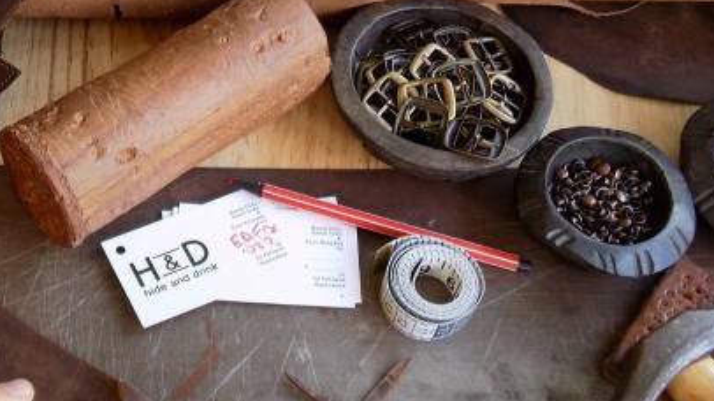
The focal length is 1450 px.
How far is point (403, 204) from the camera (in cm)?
81.1
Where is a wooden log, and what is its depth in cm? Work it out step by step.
Location: (166, 113)
Edge pixels: (21, 197), (317, 21)
Size in the image = sqrt((317 - 21)^2 + (197 - 21)^2) = 344 px
Actual size: about 18.2 cm
Distance from the camera = focal length * actual size / size in the image = 1450 * 18.2 / 344 = 76.7 cm
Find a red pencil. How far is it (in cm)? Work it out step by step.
Location: (380, 224)
Edge pixels: (233, 182), (528, 266)
Size in the image = sqrt((528 - 233)^2 + (266 - 182)^2) = 307 px
Actual size: about 16.8 cm
Distance from the camera = focal length * actual size / size in the image = 1450 * 16.8 / 307 = 79.3 cm
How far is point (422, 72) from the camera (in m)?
0.816
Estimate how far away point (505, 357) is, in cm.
77.1
